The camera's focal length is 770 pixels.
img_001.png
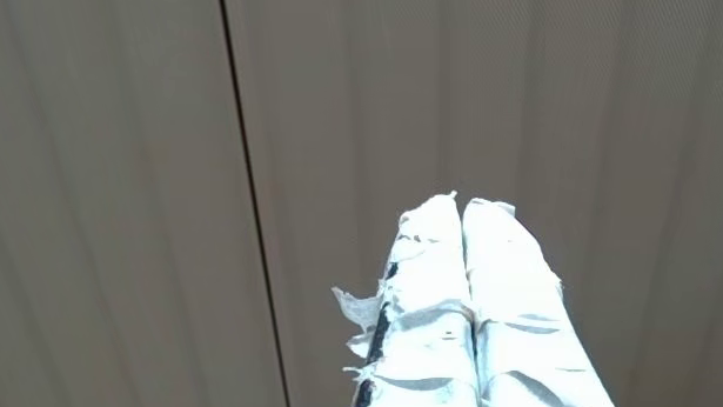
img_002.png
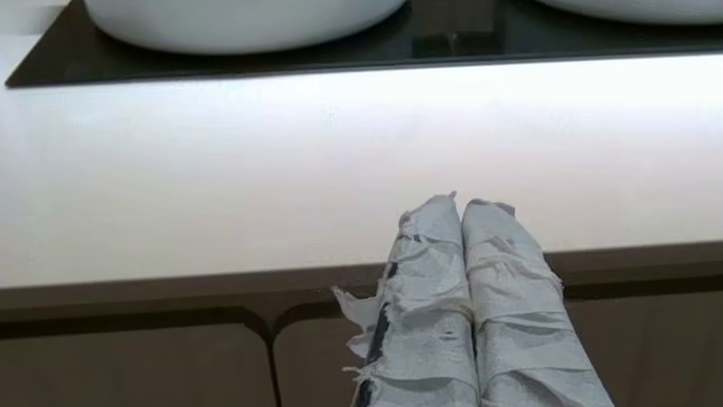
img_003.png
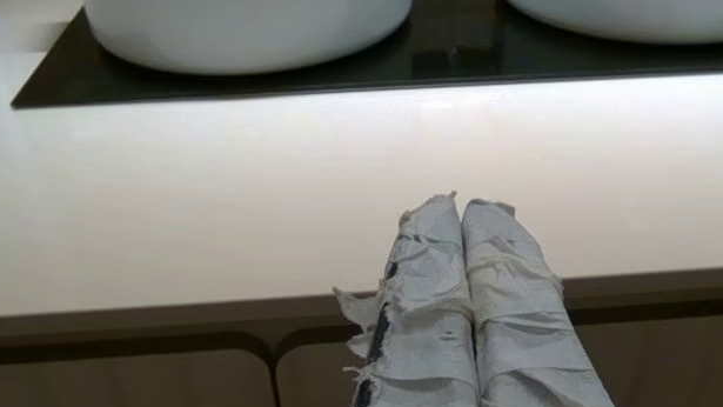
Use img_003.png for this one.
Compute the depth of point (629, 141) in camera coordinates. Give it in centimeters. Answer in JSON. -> {"result_cm": 55}
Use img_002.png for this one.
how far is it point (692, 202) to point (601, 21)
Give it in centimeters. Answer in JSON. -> {"result_cm": 30}
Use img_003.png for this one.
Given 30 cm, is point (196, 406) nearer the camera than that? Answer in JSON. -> {"result": false}
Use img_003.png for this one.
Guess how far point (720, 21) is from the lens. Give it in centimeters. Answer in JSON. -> {"result_cm": 67}
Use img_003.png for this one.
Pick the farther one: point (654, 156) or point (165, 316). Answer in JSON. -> {"result": "point (654, 156)"}
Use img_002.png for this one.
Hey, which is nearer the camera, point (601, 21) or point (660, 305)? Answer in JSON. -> {"result": "point (660, 305)"}
